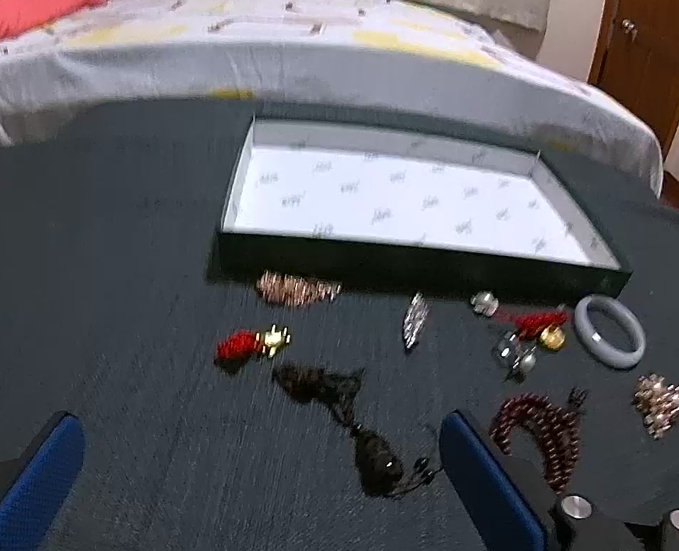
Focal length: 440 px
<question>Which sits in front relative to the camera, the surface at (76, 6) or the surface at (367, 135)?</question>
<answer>surface at (367, 135)</answer>
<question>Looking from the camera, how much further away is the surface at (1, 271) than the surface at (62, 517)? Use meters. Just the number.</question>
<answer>0.108</answer>
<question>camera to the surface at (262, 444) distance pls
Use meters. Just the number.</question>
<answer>0.196</answer>
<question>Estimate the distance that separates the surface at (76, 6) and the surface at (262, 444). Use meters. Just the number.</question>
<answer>1.650</answer>
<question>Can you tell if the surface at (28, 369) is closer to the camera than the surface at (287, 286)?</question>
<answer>yes</answer>
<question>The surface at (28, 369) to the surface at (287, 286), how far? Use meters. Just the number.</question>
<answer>0.168</answer>
